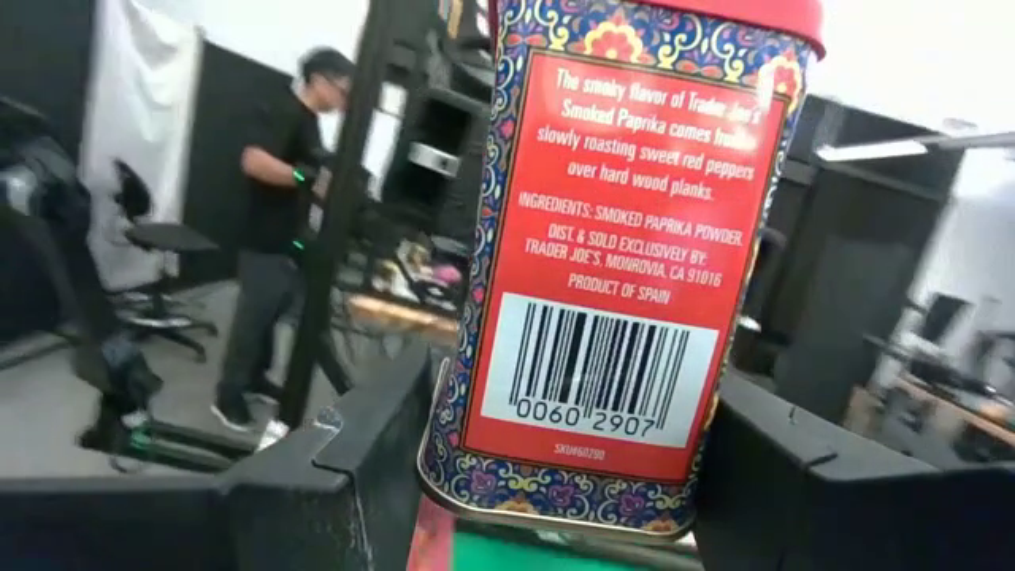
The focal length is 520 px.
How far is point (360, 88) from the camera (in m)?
0.65
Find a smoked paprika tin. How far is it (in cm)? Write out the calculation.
Pixel: (651, 88)
Endpoints: (476, 232), (748, 277)
Apparent span = sqrt((748 - 476)**2 + (277 - 232)**2) = 276 px
Real span ~ 3.7 cm
Depth = focal length * real span / apparent span = 520 * 3.7 / 276 = 7.0 cm
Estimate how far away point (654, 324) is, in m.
0.07
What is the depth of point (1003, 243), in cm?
368.6
